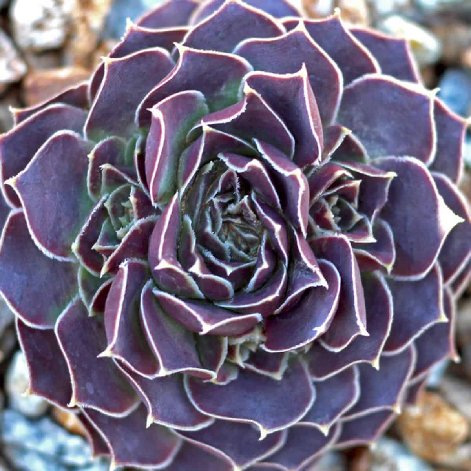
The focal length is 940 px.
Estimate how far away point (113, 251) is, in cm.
16.3
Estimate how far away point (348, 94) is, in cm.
17.6
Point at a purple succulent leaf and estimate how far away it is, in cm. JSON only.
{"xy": [256, 398], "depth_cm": 17.2}
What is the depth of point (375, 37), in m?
0.183
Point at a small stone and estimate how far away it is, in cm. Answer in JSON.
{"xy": [433, 428], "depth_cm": 21.8}
